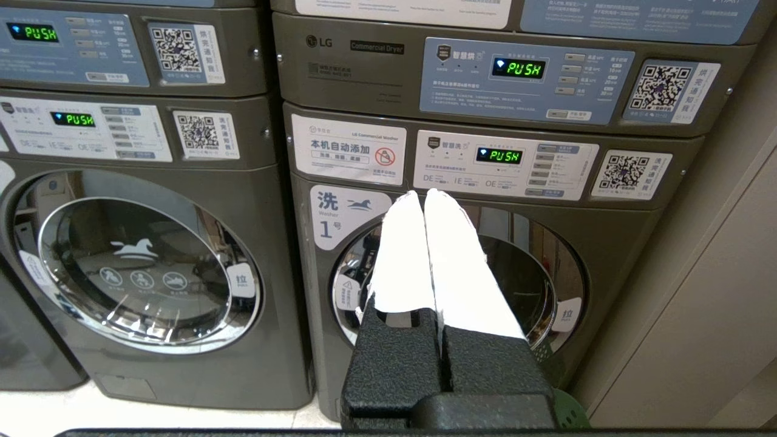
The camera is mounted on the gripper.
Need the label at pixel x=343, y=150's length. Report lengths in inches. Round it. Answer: 7 inches.
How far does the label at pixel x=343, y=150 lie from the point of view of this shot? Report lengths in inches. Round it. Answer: 26 inches.
